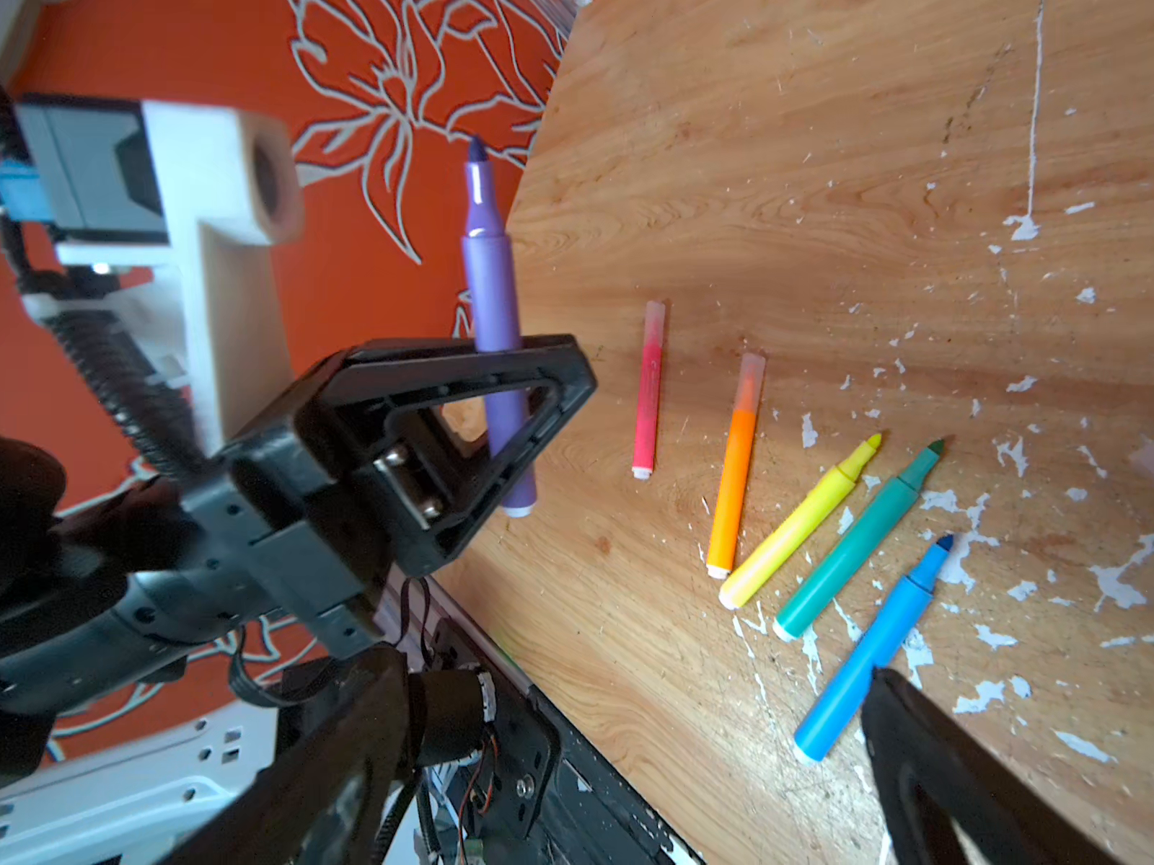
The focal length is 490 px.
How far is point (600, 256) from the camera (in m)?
0.480
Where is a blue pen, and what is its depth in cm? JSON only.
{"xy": [869, 650], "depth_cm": 22.8}
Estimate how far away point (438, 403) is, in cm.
16.1
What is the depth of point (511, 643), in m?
0.414
